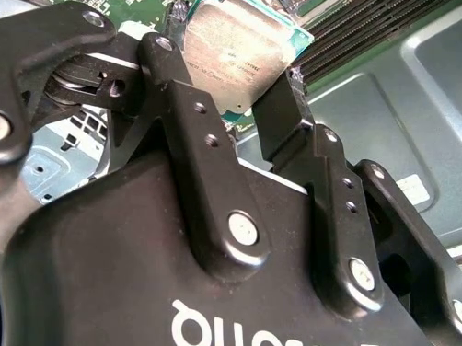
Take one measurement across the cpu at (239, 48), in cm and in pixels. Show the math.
Real size ≈ 4.5 cm
Edge pixels: (193, 5), (273, 80)
Size in pixels = √((273 - 193)² + (80 - 5)²) = 110 px
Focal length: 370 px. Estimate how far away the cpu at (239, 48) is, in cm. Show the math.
Distance from the camera = focal length × real size / size in pixels = 370 × 4.5 / 110 = 15.1 cm
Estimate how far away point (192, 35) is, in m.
0.141
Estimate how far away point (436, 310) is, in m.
0.089
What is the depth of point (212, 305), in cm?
6.2
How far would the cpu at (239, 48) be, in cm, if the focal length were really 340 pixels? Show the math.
Distance from the camera = focal length × real size / size in pixels = 340 × 4.5 / 110 = 13.9 cm
